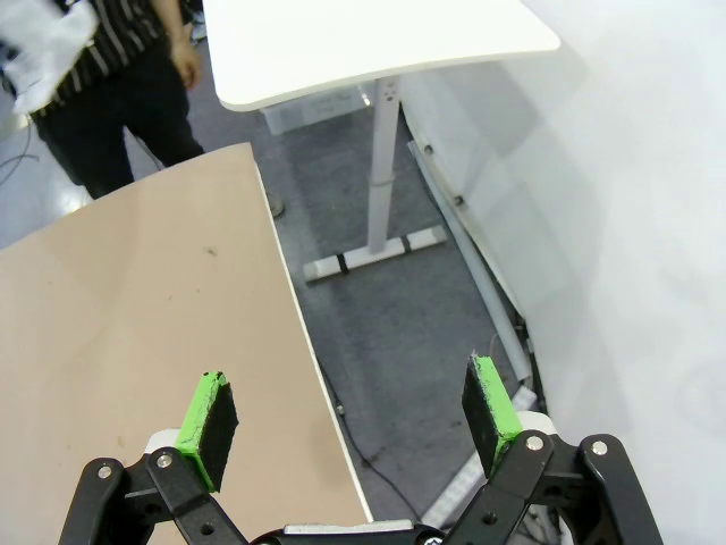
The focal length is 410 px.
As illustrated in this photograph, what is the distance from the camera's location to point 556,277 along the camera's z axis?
105.8 cm

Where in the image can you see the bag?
(34,51)

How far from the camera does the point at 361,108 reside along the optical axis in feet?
5.652

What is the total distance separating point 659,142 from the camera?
58.5cm

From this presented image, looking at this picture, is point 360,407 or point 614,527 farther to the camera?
point 360,407

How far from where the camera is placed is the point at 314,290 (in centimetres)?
145.3

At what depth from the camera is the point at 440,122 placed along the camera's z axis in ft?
4.811

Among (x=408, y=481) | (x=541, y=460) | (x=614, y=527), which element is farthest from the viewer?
(x=408, y=481)

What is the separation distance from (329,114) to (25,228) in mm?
1590

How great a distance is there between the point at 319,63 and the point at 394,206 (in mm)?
1042

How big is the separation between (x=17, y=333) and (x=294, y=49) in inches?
22.92

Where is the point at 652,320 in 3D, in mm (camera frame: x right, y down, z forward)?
(610, 85, 715)

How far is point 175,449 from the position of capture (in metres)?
0.089

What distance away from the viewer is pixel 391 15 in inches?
24.45

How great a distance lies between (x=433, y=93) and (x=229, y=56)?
1042 millimetres

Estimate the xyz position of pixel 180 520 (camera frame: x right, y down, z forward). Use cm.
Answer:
(-3.7, 4.9, 6.8)

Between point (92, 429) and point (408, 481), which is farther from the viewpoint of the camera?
point (408, 481)

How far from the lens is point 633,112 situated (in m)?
0.622
